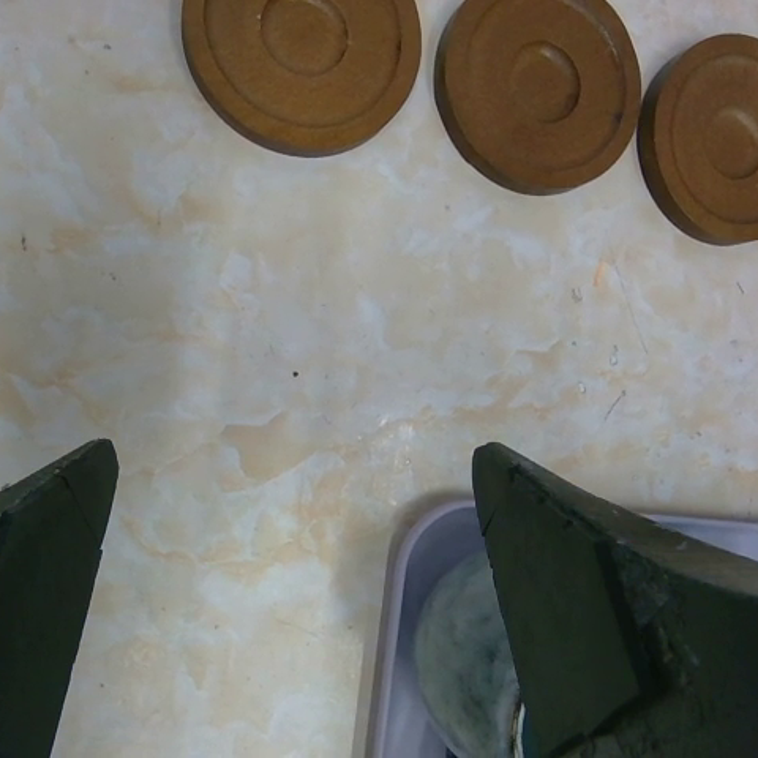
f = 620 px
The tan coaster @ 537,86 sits 30.3 cm from the camera.
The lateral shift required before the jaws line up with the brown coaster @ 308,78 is 0.5 cm right.
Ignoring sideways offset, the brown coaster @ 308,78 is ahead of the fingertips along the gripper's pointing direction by 19.8 cm.
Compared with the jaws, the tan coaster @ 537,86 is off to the right.
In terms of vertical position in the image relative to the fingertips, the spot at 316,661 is further down.
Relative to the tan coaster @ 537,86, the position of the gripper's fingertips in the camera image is lower.
